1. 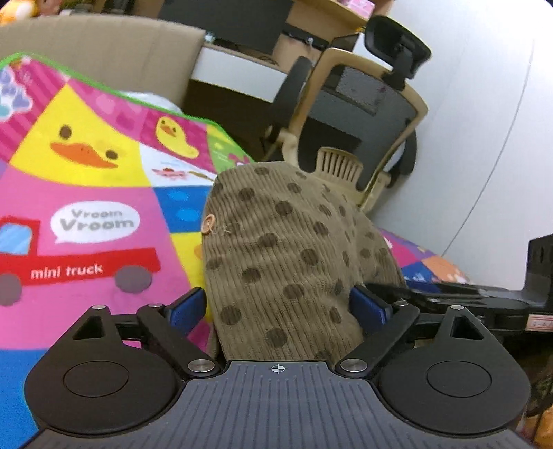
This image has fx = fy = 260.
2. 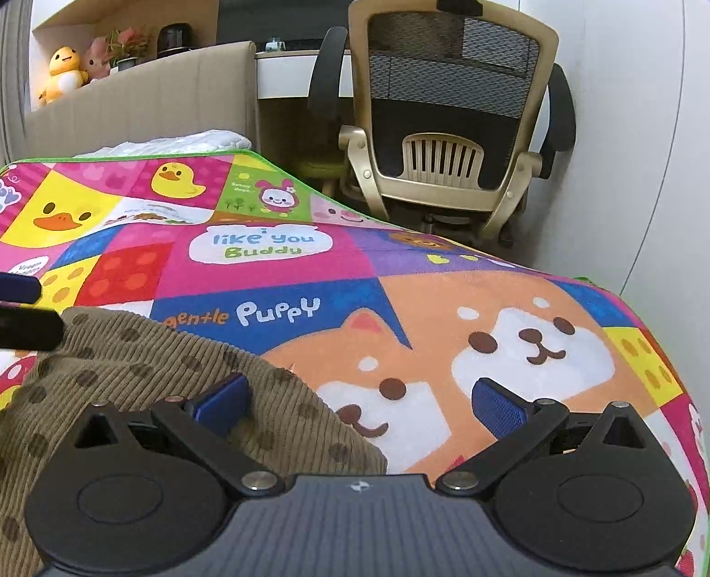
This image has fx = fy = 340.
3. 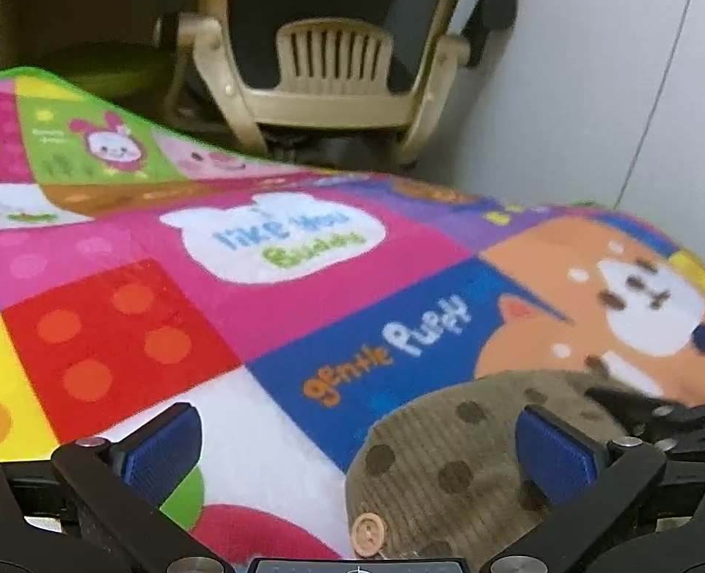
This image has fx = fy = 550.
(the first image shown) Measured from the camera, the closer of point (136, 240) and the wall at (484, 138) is point (136, 240).
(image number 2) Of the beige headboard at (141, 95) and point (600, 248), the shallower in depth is point (600, 248).
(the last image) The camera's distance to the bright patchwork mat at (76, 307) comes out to 0.260 metres.
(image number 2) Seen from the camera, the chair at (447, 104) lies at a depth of 0.719 metres.
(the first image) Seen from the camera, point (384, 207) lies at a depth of 1.122 metres.
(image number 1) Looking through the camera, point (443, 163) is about 0.845 metres away.
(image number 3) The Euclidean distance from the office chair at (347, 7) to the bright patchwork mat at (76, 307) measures 0.738 metres.
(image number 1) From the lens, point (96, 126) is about 0.308 metres away.
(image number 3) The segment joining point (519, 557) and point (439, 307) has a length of 0.263 metres.
